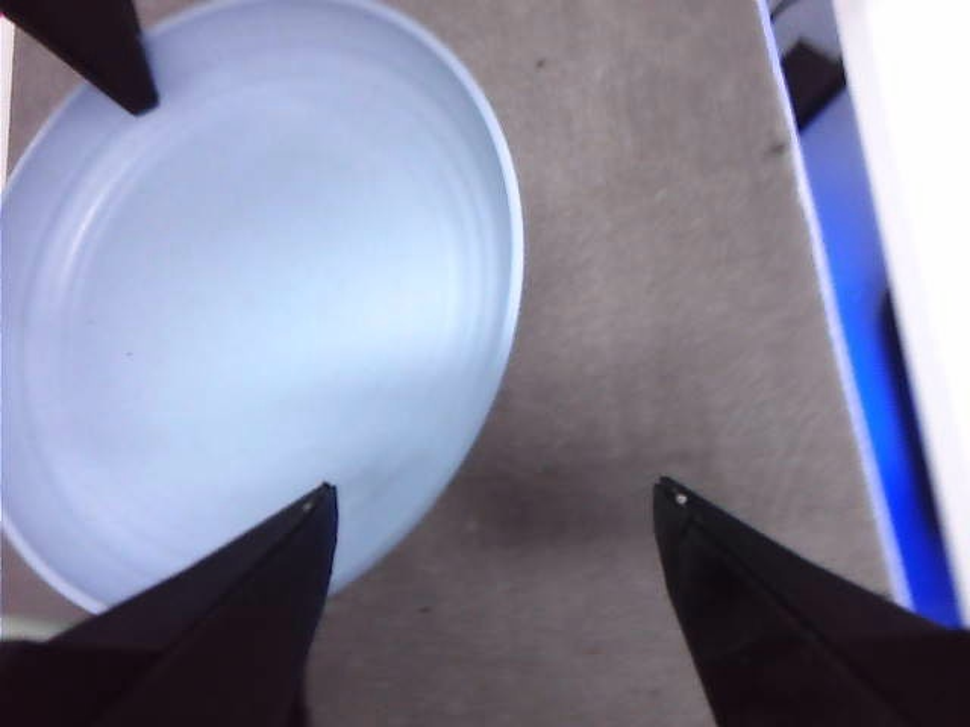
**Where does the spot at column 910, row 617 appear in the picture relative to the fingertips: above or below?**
Below

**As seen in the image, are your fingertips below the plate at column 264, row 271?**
Yes

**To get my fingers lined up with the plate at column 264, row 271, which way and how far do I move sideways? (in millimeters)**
Left 78 mm

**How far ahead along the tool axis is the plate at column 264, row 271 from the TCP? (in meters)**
0.115 m

